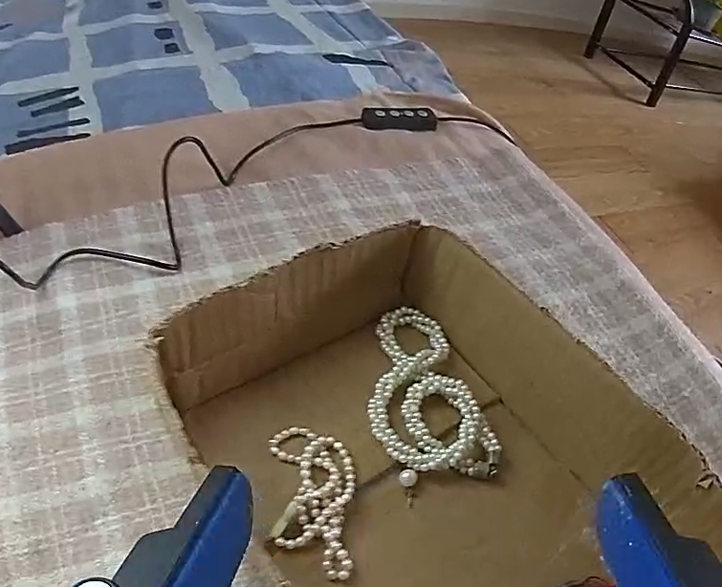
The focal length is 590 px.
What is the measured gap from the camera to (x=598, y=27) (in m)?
1.67

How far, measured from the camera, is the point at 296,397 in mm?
295

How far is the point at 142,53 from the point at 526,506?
0.60 metres

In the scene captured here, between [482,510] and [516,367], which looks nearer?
[482,510]

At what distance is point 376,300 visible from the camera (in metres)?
0.33

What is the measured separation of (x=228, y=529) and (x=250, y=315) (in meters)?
0.18

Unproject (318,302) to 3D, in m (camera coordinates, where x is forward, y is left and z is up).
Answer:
(0.302, 0.022, -0.004)

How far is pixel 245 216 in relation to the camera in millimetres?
394

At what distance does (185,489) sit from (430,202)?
27.6 cm

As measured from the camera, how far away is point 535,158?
1194mm

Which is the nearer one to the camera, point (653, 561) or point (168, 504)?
point (653, 561)

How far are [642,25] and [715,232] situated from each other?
48.88 inches

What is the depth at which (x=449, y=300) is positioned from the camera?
0.32 meters

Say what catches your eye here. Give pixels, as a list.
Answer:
- white pearl necklaces (418, 398)

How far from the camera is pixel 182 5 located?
2.344 feet

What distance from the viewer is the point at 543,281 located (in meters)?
0.39

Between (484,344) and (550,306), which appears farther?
(550,306)

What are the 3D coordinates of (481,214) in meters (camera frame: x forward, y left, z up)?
(0.437, -0.090, 0.060)
